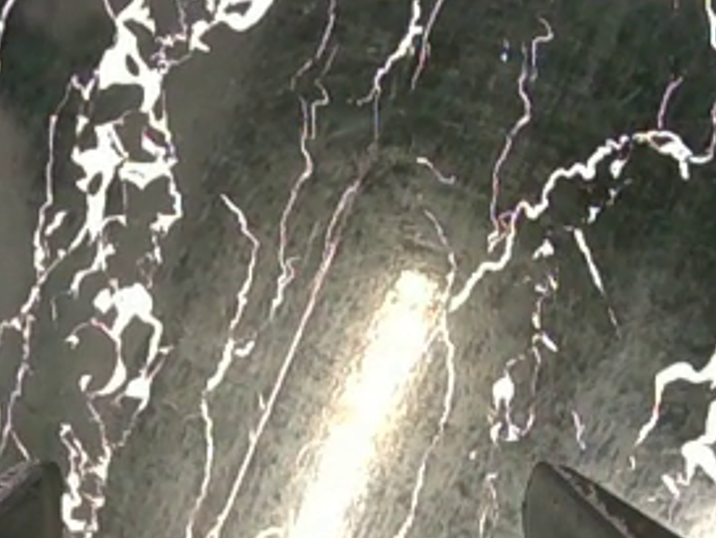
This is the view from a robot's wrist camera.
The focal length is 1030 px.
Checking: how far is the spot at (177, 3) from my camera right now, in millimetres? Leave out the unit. 349
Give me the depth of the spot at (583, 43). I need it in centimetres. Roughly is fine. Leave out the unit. 29
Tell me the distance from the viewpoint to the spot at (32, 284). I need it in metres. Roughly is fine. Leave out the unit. 0.38
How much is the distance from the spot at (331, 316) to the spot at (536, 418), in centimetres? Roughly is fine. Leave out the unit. 7
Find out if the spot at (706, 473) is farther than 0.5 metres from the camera no
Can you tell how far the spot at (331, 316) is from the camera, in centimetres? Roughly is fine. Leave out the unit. 32
